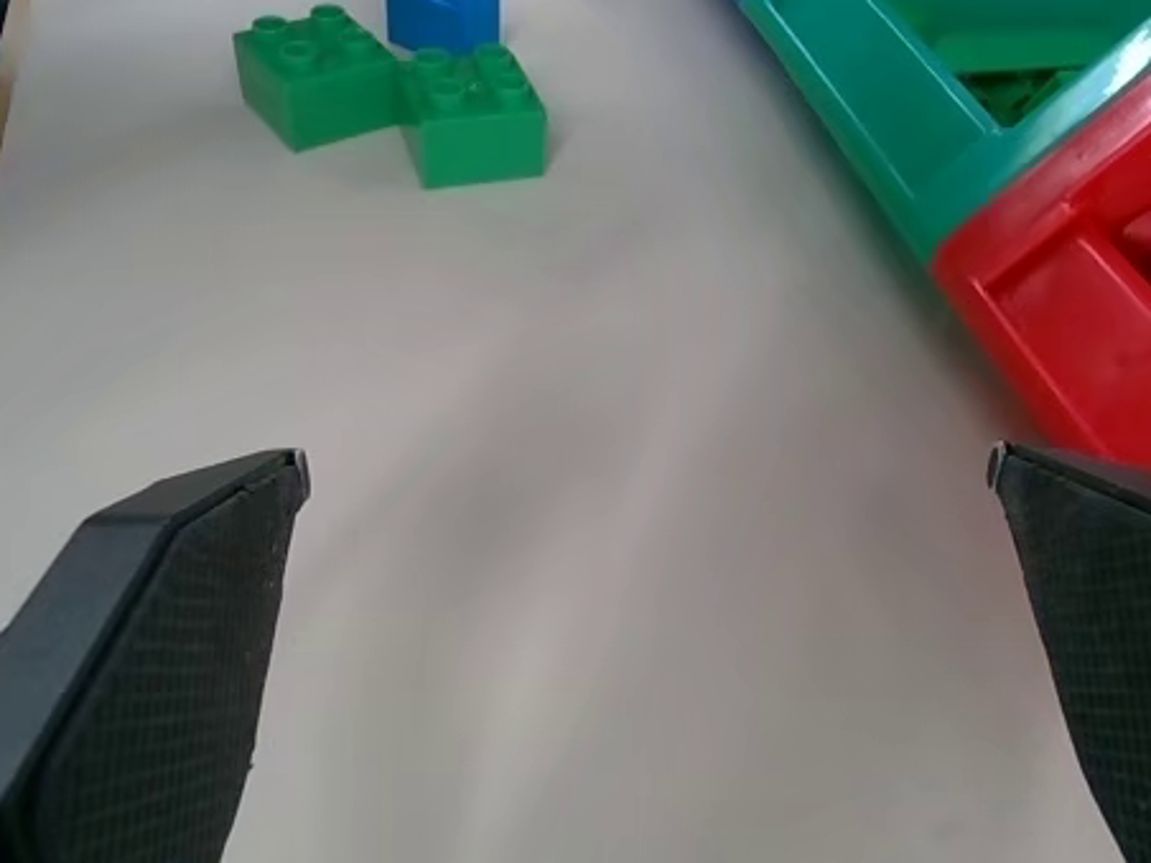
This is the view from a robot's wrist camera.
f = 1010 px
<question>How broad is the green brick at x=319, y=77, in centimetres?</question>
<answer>4.1 cm</answer>
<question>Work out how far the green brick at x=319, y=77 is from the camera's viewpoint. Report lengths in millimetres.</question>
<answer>247 mm</answer>
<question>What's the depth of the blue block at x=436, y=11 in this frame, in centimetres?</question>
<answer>28.3 cm</answer>
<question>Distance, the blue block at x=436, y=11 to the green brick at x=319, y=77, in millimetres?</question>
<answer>52 mm</answer>
